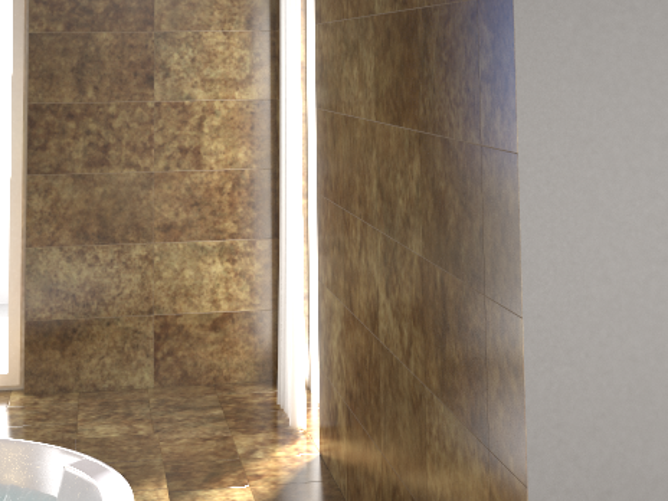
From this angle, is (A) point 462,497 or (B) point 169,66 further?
(B) point 169,66

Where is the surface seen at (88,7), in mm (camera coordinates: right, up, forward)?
(-1261, 1212, 6281)

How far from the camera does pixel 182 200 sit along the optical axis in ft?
21.4

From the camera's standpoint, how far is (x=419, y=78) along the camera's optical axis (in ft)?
11.9

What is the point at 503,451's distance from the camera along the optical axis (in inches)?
121

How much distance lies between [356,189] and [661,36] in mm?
1889

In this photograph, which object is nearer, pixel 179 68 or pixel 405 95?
pixel 405 95

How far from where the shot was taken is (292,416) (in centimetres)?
586

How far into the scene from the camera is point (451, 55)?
3.28 metres

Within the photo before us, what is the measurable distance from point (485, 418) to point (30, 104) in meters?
3.81

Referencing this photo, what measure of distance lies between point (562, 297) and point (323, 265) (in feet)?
8.22

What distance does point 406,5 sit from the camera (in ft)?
12.2

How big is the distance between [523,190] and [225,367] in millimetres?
4037

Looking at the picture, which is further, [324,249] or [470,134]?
[324,249]

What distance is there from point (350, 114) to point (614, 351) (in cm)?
193

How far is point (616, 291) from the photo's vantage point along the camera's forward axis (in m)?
2.90

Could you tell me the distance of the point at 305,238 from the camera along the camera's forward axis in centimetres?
646

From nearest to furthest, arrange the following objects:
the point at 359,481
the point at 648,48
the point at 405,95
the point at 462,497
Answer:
the point at 648,48
the point at 462,497
the point at 405,95
the point at 359,481

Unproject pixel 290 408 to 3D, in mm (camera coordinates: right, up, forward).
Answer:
(-196, -668, 5873)

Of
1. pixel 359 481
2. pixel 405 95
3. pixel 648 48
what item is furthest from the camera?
pixel 359 481

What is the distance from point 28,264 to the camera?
642 cm

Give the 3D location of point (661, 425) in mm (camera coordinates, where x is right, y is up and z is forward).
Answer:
(726, -371, 2964)

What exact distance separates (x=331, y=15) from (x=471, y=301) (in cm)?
199
